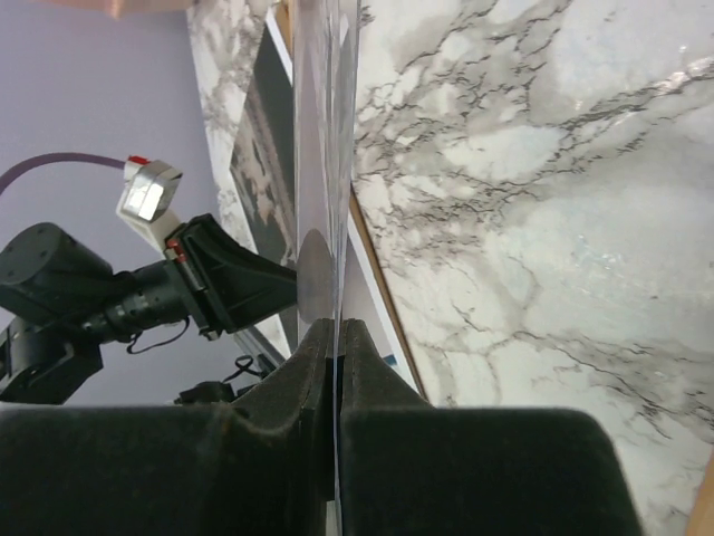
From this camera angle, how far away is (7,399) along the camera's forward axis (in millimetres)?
367

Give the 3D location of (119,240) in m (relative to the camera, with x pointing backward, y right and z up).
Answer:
(-0.778, -0.429, 0.053)

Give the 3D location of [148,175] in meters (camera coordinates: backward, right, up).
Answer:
(-0.339, -0.164, 0.074)

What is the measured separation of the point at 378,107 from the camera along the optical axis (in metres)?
0.300

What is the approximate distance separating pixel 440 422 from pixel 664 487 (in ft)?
0.684

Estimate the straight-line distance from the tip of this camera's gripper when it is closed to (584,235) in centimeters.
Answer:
11.6

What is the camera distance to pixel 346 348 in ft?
0.362

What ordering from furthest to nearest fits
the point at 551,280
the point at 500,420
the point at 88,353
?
1. the point at 88,353
2. the point at 551,280
3. the point at 500,420

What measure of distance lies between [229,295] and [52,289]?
131mm

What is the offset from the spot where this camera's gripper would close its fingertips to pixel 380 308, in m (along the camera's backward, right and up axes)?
(-0.197, 0.023, -0.011)

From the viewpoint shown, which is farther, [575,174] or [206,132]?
[206,132]

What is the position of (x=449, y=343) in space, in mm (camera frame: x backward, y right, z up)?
(-290, 59, -48)

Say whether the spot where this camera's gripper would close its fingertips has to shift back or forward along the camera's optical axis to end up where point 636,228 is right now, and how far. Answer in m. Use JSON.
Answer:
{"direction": "forward", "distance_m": 0.021}

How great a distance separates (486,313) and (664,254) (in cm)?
10.3

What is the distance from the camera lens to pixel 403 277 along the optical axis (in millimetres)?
319

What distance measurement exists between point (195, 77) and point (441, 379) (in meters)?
0.722

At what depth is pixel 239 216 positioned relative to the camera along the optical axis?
26.47 inches

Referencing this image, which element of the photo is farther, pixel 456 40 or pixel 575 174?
pixel 456 40

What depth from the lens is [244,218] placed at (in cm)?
64.7

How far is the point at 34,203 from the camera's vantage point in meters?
0.703

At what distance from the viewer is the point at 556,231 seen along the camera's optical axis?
0.201m

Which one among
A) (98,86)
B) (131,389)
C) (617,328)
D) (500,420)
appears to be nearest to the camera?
(500,420)

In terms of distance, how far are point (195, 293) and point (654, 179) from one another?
1.083 ft

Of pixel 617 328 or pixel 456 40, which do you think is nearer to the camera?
pixel 617 328

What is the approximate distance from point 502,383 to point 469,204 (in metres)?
0.105

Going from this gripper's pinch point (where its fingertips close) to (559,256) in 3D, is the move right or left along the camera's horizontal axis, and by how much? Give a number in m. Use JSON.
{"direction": "right", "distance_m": 0.099}

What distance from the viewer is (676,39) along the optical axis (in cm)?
14.5
